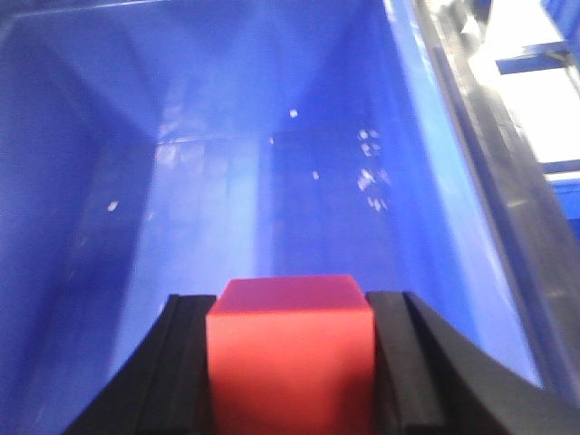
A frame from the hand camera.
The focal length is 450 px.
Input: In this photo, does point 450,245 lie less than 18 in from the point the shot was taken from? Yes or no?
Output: yes
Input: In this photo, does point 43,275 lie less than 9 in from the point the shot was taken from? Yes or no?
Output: no
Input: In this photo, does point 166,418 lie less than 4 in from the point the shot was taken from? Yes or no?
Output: yes
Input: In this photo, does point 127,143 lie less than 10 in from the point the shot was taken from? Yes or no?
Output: no
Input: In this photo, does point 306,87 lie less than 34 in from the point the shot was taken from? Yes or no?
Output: yes
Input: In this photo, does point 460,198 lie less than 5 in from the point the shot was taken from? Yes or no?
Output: no
